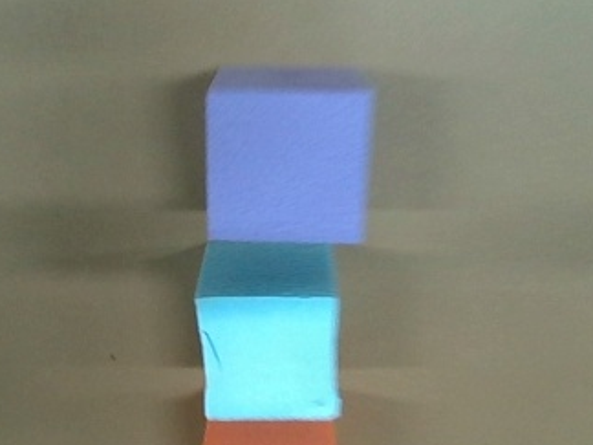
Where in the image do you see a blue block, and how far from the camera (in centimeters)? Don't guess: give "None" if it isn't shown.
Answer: (268, 328), 28.4 centimeters
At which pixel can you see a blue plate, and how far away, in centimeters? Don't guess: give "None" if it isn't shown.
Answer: None
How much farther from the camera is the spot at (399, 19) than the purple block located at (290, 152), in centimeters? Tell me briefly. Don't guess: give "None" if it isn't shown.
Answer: 4.5 centimeters farther.
